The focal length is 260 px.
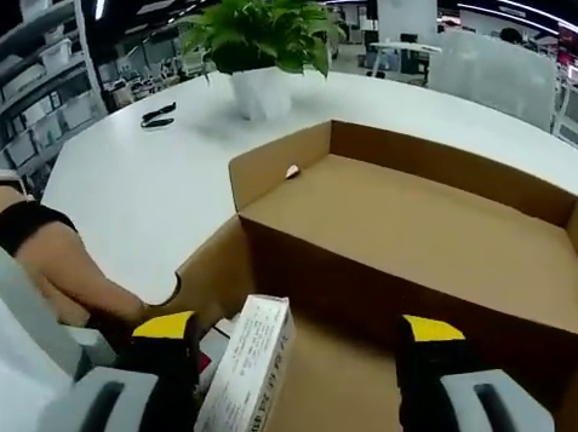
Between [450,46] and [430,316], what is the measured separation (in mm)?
964

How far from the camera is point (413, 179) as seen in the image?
229 mm

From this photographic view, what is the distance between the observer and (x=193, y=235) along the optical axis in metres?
0.304

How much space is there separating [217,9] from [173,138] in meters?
0.332

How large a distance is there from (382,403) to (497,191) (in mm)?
218

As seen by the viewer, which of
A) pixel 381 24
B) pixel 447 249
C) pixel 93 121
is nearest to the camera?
pixel 447 249

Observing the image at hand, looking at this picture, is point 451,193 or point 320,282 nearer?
point 320,282

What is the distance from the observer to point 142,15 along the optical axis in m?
3.355

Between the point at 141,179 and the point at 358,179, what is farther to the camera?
the point at 141,179

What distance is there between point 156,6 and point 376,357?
6282 mm

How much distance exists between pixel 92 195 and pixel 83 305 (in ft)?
1.582

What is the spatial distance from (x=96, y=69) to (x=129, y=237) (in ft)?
6.291

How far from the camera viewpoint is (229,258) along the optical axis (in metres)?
0.179

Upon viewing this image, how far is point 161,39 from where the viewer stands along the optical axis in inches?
158.96

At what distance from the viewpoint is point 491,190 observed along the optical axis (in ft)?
0.637

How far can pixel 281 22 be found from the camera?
1.341 feet

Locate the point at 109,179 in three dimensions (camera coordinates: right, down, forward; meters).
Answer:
(-0.403, -0.077, 0.466)

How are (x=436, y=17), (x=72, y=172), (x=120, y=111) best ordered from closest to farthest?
(x=72, y=172)
(x=120, y=111)
(x=436, y=17)

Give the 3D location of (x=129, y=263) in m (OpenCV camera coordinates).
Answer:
(-0.205, 0.063, 0.278)

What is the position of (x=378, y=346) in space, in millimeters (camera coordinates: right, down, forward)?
(72, 106, 176)

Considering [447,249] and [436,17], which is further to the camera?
[436,17]

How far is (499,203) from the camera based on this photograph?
190 mm

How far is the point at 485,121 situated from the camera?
0.478m
